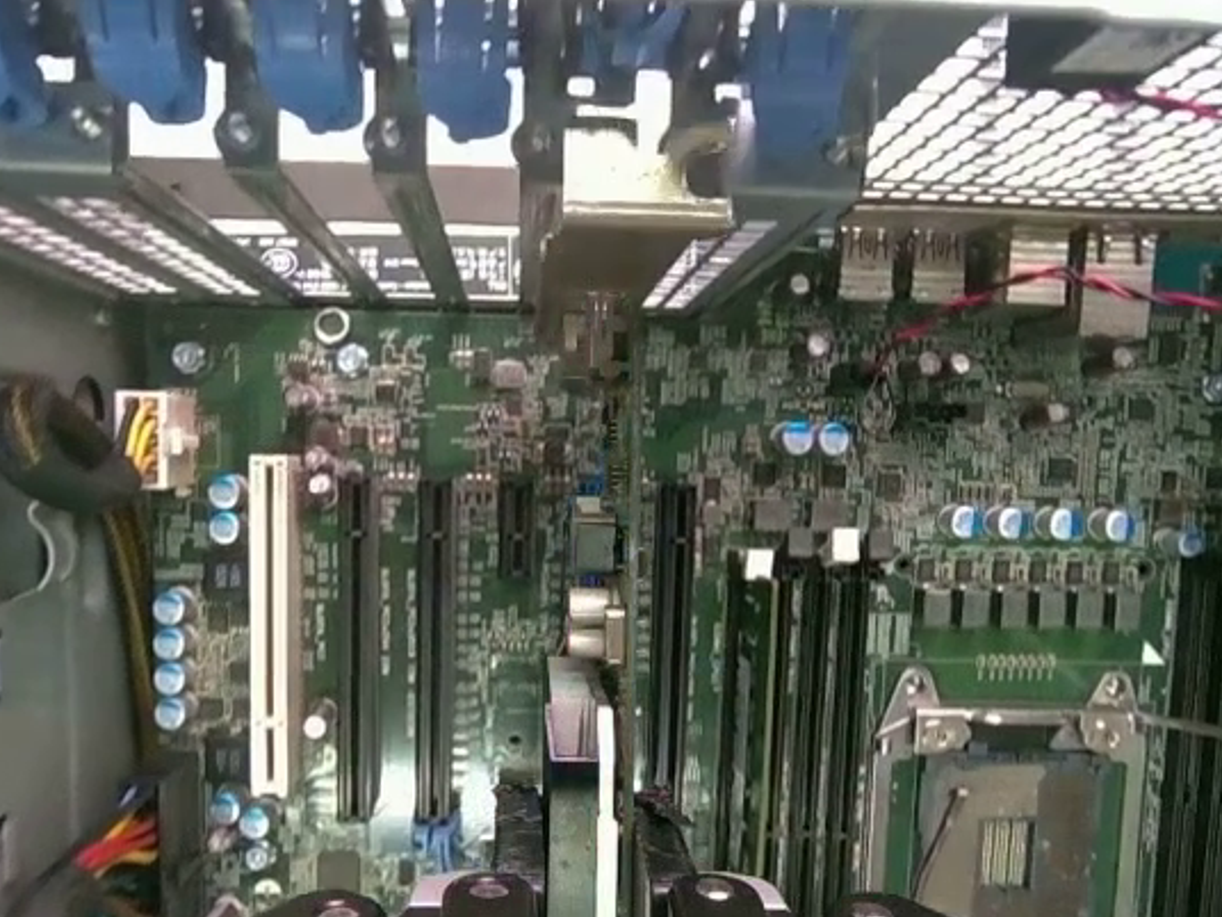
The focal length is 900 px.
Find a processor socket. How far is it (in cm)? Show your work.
Location: (1001, 836)
Endpoints: (867, 804), (1139, 831)
Size in pixels = √((1139 − 867)² + (831 − 804)²) = 273 px
Physical size ≈ 7.7 cm
Depth = focal length × physical size ÷ size in pixels = 900 × 7.7 ÷ 273 = 25.4 cm
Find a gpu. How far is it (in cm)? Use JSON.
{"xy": [582, 849], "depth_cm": 13.2}
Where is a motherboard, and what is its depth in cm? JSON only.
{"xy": [502, 441], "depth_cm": 23.3}
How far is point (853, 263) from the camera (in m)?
0.215
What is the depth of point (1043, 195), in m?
0.188
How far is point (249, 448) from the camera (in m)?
0.231
